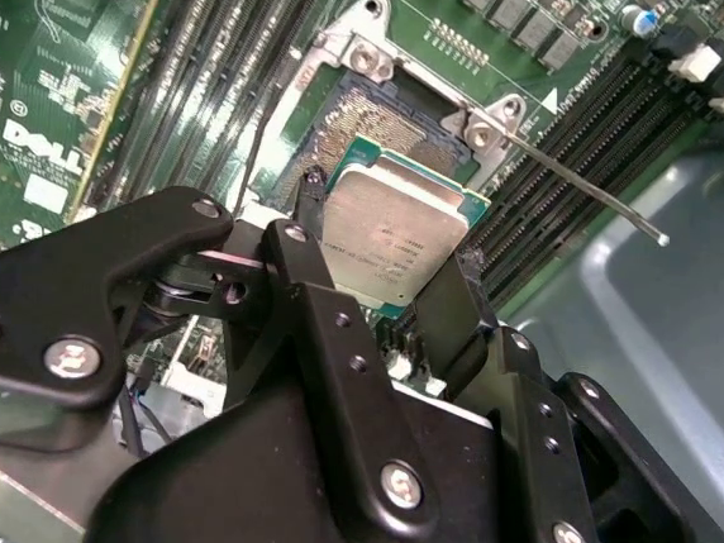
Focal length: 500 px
What's nearer the camera in this picture, the spot at (415, 244) or the spot at (508, 208)?
(A) the spot at (508, 208)
(B) the spot at (415, 244)
Answer:
(B) the spot at (415, 244)
Tell me which of the spot at (603, 136) and the spot at (641, 485) is more distant from the lens.
(A) the spot at (603, 136)
(B) the spot at (641, 485)
Answer:
(A) the spot at (603, 136)
Estimate the true distance between the spot at (603, 136) and the spot at (151, 118).
(A) 15.0 cm
(B) 10.4 cm
Answer:
(A) 15.0 cm
How far are the spot at (415, 244) and the spot at (442, 320) from each other?
(A) 2.4 cm
(B) 1.2 cm
Answer:
(A) 2.4 cm
